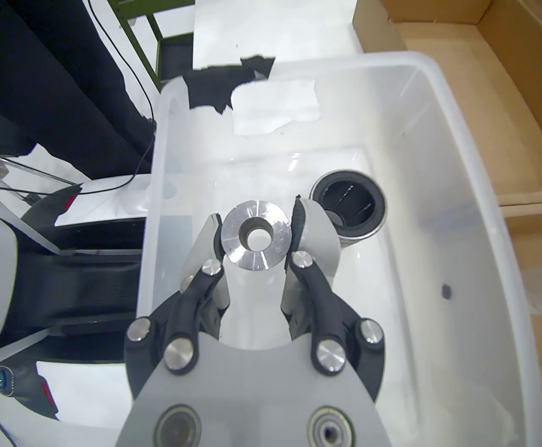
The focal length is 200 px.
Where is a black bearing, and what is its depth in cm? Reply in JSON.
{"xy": [350, 208], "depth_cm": 16.3}
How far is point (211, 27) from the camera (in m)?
0.32
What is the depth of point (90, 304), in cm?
48.9
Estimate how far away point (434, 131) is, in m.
0.13
